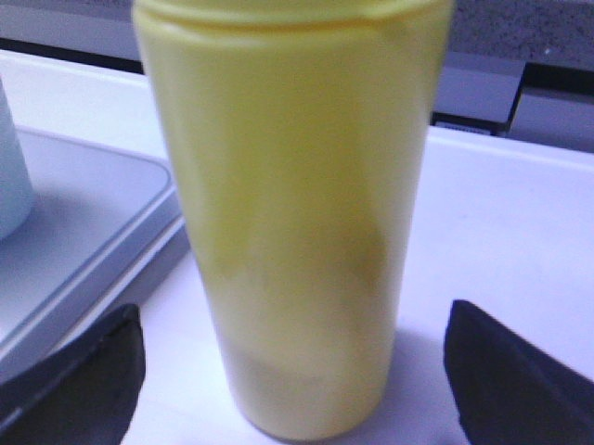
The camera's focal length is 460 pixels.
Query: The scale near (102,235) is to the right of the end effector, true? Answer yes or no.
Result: no
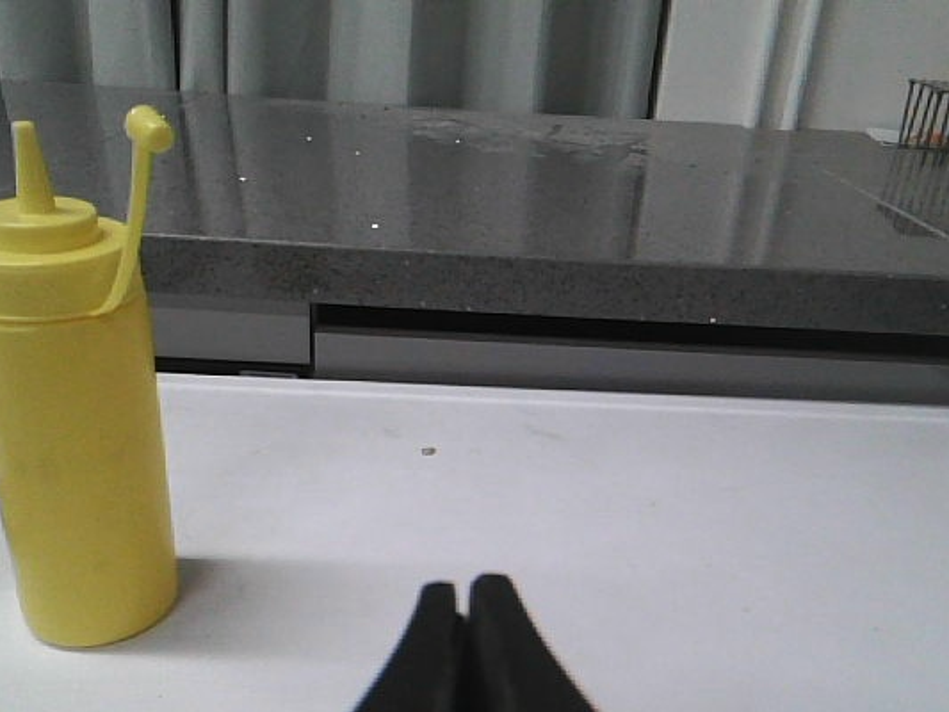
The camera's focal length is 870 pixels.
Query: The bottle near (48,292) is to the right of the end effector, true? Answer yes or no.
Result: no
